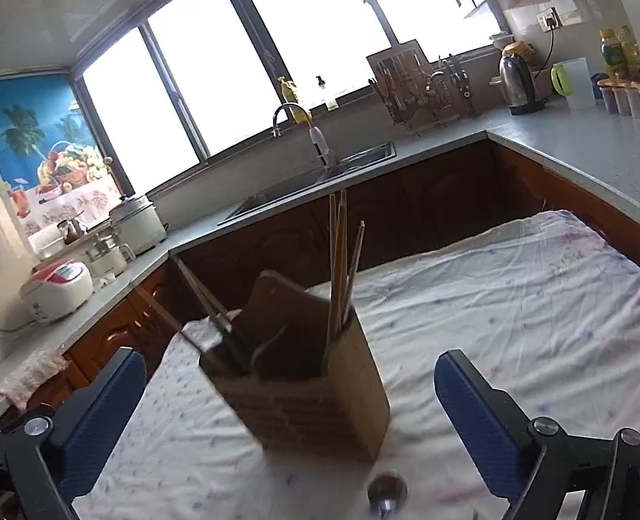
<question>Say the depth of the point at (191, 306). Give it in cm.</question>
<answer>159.1 centimetres</answer>
<question>Say the depth of the point at (409, 69). Give it in cm.</question>
<answer>138.4 centimetres</answer>
<question>Say the depth of the point at (253, 359). Give it in cm.</question>
<answer>29.3 centimetres</answer>
<question>Say the depth of the spoon seen at (388, 490). Give it in cm.</question>
<answer>25.3 centimetres</answer>
<question>Say the depth of the point at (93, 346). Give it in cm.</question>
<answer>102.9 centimetres</answer>
<question>Say the depth of the point at (76, 326). Give it in cm.</question>
<answer>101.0 centimetres</answer>
<question>i need the depth for the point at (358, 121)
Give it in cm.</question>
<answer>172.1 centimetres</answer>
<question>What is the depth value of the point at (190, 417)? Give it in cm.</question>
<answer>46.1 centimetres</answer>
